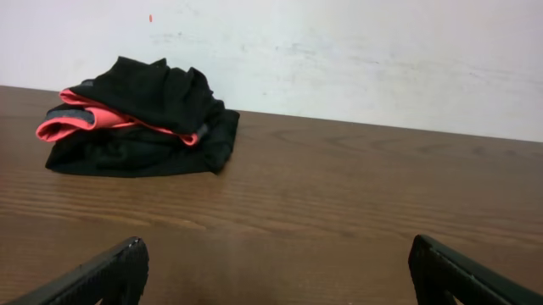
What is the longest measurement of the garment located at (x=125, y=118)?
a: 0.406 meters b: 0.273 meters c: 0.604 meters d: 0.897 meters
Answer: b: 0.273 meters
